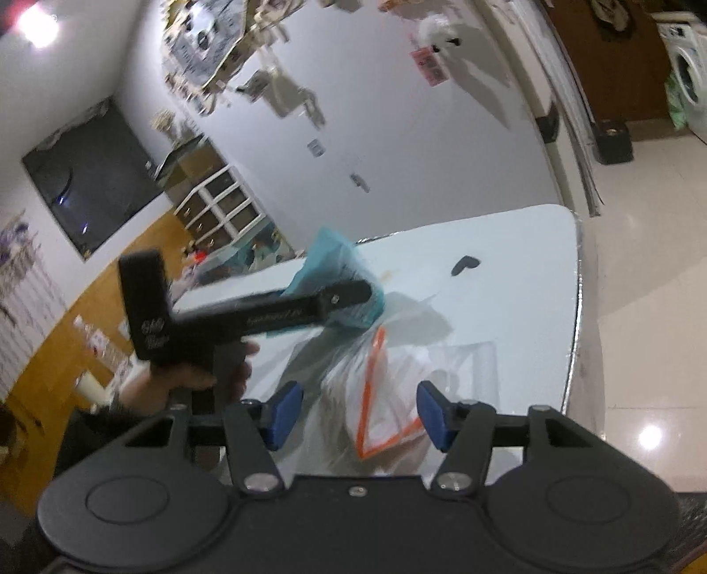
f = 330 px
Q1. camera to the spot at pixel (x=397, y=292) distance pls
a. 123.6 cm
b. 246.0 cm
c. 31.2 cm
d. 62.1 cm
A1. c

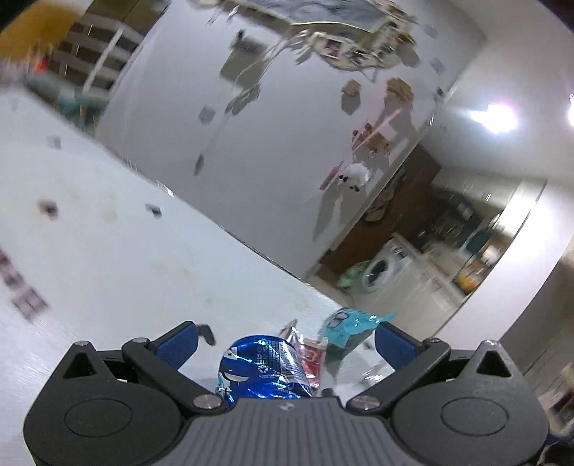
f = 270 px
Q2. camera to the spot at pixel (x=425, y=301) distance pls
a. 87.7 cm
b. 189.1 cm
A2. b

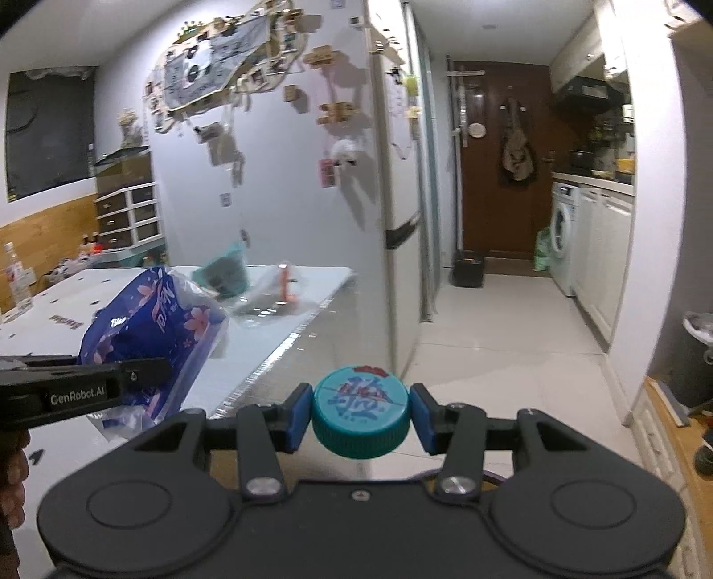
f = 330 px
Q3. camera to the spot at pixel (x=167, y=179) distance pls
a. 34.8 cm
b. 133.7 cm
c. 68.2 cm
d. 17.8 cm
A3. b

